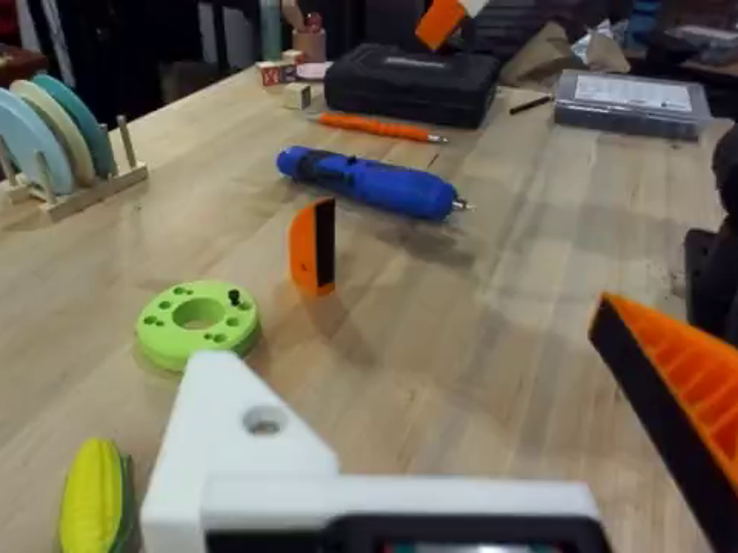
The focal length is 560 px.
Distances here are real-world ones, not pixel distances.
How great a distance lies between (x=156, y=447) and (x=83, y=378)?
0.087 meters

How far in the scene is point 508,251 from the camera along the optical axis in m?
0.536

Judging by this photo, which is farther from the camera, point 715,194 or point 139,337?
point 715,194

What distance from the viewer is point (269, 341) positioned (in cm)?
41.9

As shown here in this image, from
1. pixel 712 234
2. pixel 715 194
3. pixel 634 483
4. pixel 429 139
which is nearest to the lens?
pixel 634 483

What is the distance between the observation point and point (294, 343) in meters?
0.419

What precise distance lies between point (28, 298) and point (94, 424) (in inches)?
6.44

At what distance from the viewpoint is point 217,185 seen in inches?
24.54

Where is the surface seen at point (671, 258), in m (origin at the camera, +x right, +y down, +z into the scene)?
(0.279, -0.016, 0.536)

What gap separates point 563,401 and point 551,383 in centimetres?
1.7

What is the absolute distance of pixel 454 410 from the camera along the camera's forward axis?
0.373 meters

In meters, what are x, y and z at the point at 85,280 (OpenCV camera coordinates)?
(-0.244, 0.003, 0.470)

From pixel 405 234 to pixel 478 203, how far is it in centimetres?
10.7

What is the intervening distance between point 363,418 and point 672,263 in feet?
1.123

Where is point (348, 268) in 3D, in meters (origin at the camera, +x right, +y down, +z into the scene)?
(-0.019, -0.008, 0.501)

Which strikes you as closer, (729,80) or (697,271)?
(697,271)

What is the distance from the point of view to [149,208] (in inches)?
22.66

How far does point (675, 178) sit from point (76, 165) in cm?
66.3

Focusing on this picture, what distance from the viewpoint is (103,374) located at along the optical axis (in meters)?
0.384

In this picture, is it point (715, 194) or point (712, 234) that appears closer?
point (712, 234)

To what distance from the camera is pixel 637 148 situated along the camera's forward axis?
75.0 centimetres

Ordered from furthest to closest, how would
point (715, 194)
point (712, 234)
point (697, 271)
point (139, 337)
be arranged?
point (715, 194) → point (712, 234) → point (697, 271) → point (139, 337)

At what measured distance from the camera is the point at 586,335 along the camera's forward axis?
44.1cm
